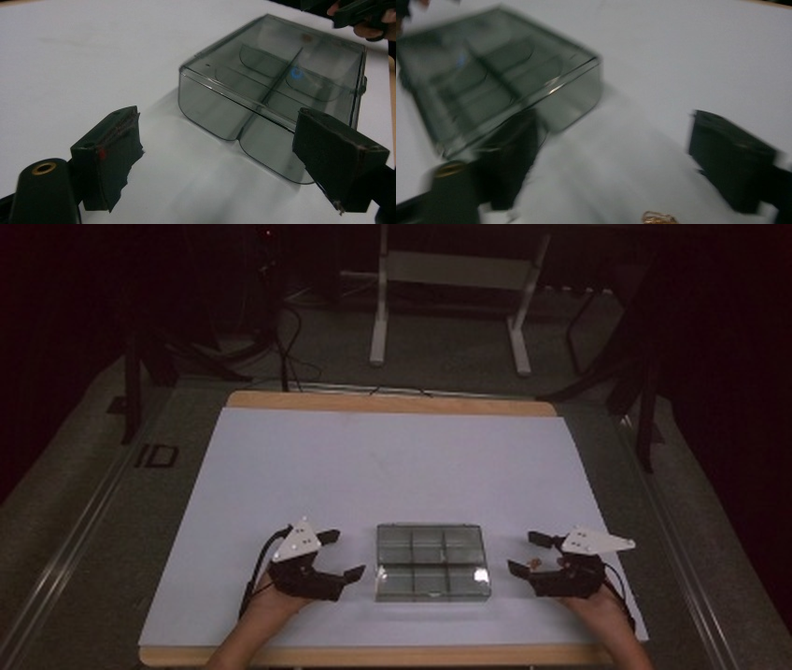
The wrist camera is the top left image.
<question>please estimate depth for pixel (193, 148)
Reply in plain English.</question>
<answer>Roughly 15.9 cm from the viewpoint.</answer>
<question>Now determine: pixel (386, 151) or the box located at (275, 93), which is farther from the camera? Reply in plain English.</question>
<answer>That's the box located at (275, 93).</answer>
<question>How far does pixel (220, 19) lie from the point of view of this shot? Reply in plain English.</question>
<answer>I'd estimate 35.9 cm.</answer>
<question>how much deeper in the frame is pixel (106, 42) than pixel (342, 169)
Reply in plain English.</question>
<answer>Estimated 18.8 cm.</answer>
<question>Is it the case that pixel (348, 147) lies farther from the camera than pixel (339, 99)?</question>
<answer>no</answer>
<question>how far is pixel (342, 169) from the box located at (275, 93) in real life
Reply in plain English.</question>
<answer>roughly 15.8 cm</answer>
